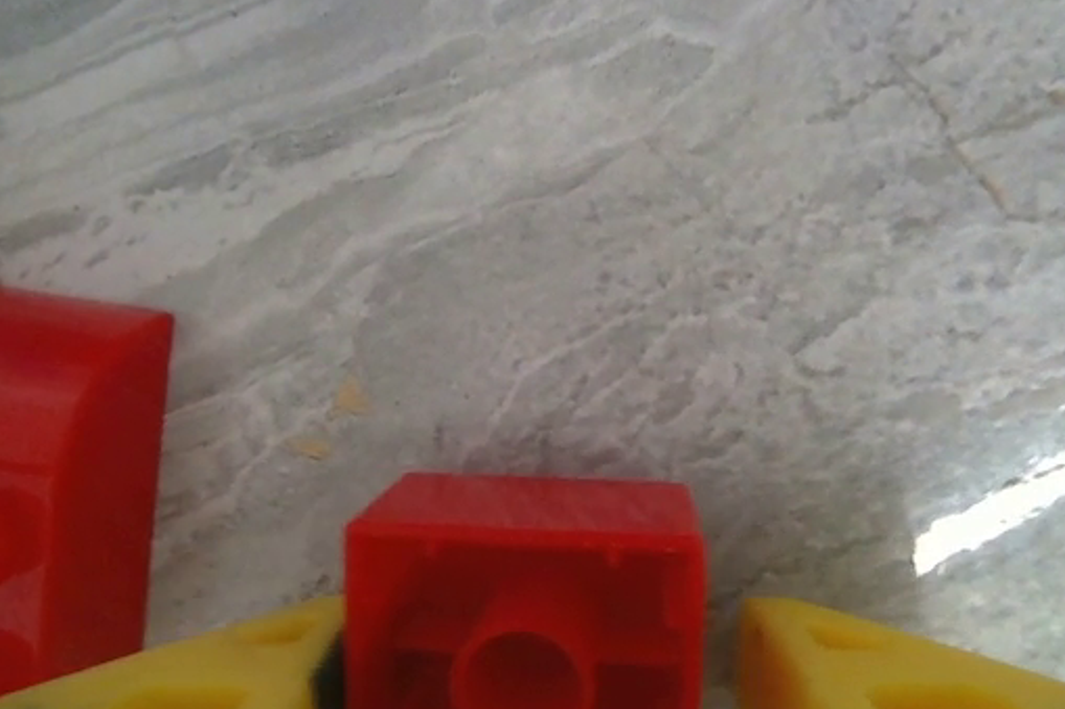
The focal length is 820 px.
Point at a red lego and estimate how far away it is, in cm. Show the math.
Position in the image: (524, 638)
Endpoints: (348, 653), (699, 653)
Apparent span = 699 - 348 = 351 px
Physical span ≈ 3.2 cm
Depth = focal length · physical span / apparent span = 820 · 3.2 / 351 = 7.5 cm
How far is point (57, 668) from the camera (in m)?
0.086
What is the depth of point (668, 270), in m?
0.091
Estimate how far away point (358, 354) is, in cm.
9.6
